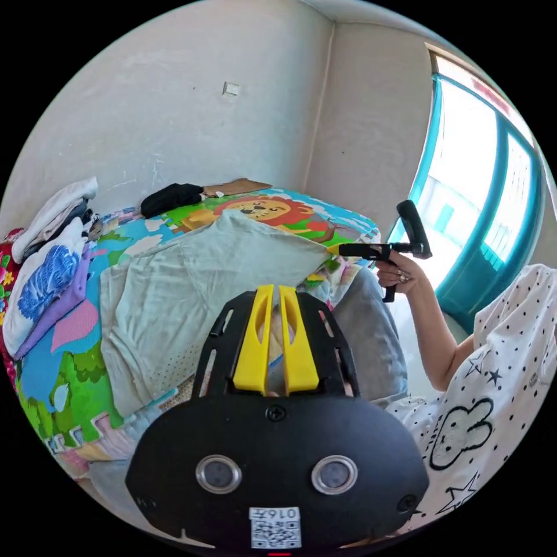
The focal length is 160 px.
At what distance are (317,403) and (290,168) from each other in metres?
2.14

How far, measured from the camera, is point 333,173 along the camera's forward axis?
1681 millimetres

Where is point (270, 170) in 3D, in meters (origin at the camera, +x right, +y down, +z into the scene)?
(-0.106, -1.195, 1.479)

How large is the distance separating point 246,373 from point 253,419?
0.02 meters

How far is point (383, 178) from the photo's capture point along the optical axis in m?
1.33

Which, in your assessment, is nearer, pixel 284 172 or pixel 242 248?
pixel 242 248

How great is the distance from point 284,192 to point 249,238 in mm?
749

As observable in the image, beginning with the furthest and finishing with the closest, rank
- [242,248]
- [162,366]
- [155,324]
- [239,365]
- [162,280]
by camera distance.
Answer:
[242,248]
[162,280]
[155,324]
[162,366]
[239,365]

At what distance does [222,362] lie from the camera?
67mm

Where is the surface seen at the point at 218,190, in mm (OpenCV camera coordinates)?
(-440, -668, 1006)

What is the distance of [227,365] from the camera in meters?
0.07

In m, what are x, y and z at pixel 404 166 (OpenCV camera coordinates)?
(1.261, -1.187, 1.103)

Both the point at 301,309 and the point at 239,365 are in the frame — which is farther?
the point at 301,309

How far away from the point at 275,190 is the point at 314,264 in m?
0.90

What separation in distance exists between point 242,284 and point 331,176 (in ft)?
6.81

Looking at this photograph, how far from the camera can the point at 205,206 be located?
2.368 ft

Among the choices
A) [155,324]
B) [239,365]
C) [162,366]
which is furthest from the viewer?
[155,324]

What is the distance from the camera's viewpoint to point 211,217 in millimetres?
610

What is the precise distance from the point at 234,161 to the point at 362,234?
1.24 meters

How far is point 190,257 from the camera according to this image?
36.4cm

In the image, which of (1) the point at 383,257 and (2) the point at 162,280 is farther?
(2) the point at 162,280

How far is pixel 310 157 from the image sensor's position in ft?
5.72

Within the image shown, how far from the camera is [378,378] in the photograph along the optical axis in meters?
0.37
